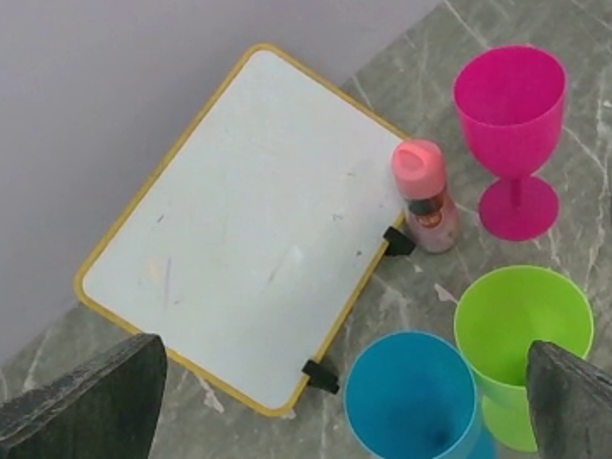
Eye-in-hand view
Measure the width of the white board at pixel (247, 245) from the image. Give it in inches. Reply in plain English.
It's about 8.3in across.

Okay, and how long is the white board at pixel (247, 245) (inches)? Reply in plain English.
11.7in or so.

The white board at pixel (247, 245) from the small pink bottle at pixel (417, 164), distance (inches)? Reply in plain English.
~6.6in

